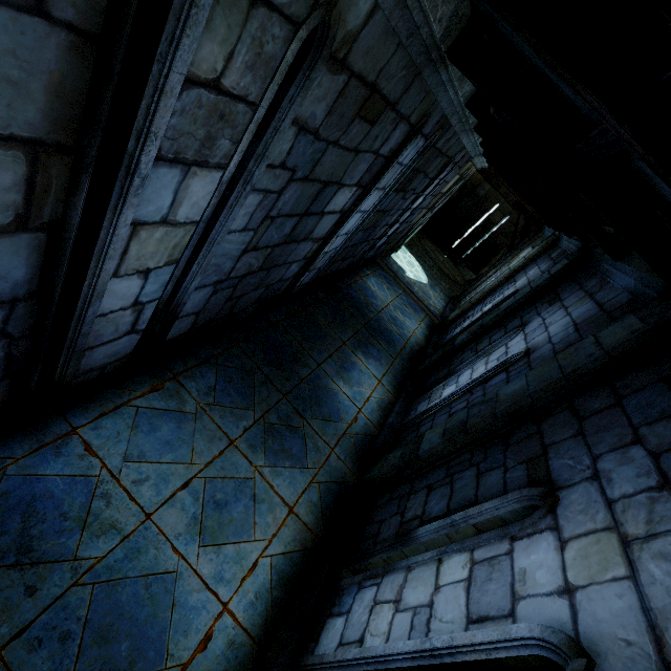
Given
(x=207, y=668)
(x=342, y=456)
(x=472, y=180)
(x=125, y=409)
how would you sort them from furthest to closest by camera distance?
(x=472, y=180) → (x=342, y=456) → (x=125, y=409) → (x=207, y=668)

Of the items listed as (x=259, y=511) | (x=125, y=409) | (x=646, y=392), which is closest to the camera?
(x=646, y=392)

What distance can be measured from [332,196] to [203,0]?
2.81 m

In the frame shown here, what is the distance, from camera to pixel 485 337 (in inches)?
259

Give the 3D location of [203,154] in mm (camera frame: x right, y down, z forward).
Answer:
(-806, -1108, 2055)

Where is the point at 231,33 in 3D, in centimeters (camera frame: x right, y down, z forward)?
(-49, -143, 158)

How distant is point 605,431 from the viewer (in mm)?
2430

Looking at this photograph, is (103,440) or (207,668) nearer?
(207,668)

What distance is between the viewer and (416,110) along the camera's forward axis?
389 centimetres

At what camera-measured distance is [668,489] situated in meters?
1.79

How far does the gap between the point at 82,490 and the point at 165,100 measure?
3070 millimetres

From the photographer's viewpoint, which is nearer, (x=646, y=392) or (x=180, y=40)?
(x=180, y=40)

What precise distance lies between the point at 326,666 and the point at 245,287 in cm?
383

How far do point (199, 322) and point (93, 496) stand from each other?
206 cm

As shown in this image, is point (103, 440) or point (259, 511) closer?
point (103, 440)

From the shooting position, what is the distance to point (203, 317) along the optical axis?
13.6ft

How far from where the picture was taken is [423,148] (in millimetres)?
5340

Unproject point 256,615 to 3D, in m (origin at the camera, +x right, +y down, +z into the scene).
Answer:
(-0.73, 2.59, 3.10)

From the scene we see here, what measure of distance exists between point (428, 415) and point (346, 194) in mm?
3544

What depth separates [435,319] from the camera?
11.1m

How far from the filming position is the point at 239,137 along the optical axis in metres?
2.16

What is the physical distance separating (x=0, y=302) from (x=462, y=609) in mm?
3280

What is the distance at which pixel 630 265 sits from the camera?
3.95 meters
